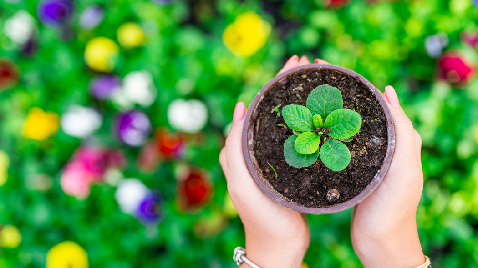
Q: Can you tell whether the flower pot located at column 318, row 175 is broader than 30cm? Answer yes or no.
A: No
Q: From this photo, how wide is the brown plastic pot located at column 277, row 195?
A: Close to 12.5cm.
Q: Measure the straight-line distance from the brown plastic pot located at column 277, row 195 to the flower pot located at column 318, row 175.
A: Just about 4.1cm.
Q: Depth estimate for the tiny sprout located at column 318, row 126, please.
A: Depth: 29.6cm.
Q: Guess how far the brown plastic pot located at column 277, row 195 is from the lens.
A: 31.0cm, roughly.
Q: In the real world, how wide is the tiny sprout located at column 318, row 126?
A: Close to 6.5cm.
